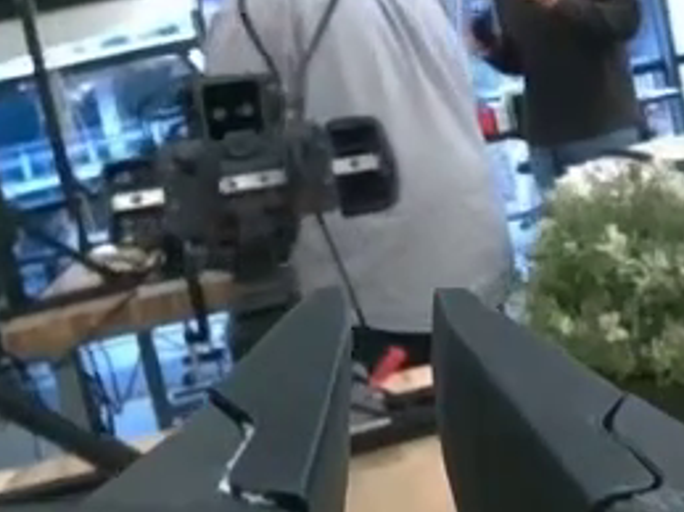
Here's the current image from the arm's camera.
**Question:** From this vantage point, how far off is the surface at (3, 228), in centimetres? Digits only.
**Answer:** 236.3

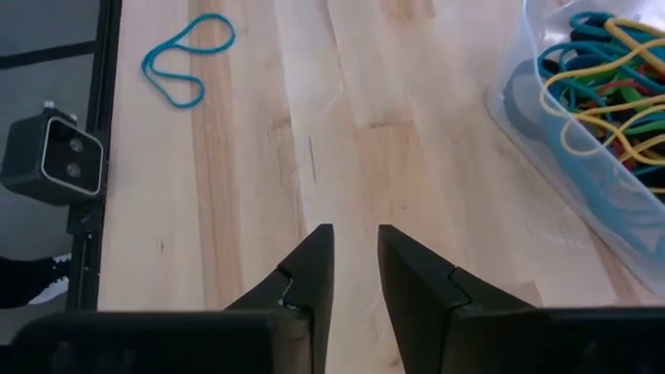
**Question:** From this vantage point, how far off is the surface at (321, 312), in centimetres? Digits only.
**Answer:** 6.9

